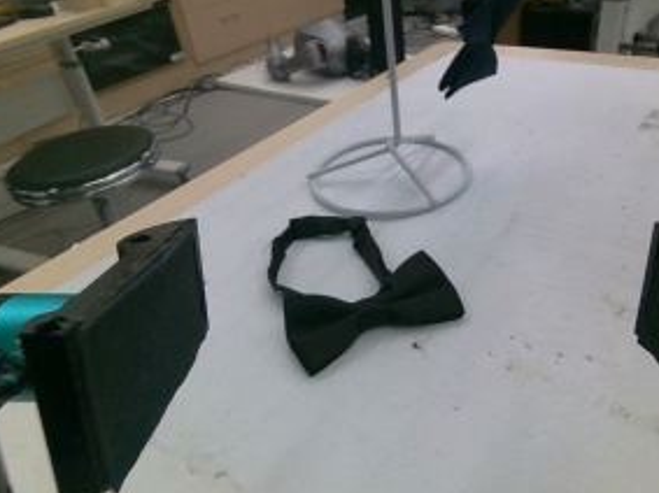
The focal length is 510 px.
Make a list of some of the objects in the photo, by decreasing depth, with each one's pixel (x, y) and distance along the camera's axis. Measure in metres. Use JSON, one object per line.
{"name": "black round stool", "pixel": [84, 163], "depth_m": 1.070}
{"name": "black bow tie", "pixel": [417, 291], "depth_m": 0.295}

